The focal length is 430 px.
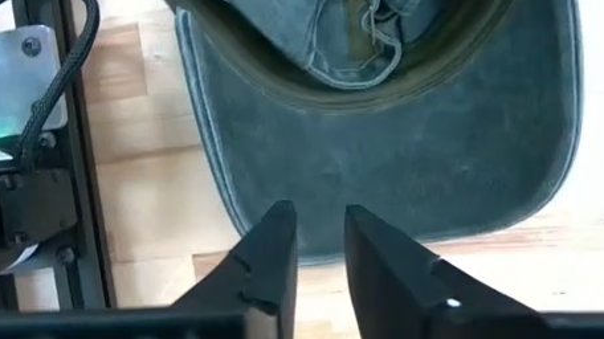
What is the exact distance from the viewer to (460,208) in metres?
0.210

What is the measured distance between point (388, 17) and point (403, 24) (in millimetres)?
19

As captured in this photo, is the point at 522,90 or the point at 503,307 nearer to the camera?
the point at 503,307

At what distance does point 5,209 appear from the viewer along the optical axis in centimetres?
16.4

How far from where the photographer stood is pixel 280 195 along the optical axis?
0.205 m

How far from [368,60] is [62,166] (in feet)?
0.539

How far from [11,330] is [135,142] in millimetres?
211

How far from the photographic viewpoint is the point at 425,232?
0.701 feet

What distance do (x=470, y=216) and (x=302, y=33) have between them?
4.62 inches

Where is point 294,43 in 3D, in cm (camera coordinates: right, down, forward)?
(-0.3, -5.8, 19.3)

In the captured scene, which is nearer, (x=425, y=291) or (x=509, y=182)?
(x=425, y=291)

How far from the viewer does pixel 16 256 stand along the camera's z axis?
0.583 feet

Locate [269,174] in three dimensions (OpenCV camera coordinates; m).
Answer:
(-0.015, 0.002, 0.202)

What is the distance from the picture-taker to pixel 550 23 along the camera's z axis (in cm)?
17.5

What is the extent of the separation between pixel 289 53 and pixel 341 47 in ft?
0.136

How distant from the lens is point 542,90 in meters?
0.185

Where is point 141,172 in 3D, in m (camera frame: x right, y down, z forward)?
(-0.089, 0.002, 0.234)

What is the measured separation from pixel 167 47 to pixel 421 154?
14.6 centimetres

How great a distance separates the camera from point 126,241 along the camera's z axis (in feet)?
0.780

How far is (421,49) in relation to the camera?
21.6 cm
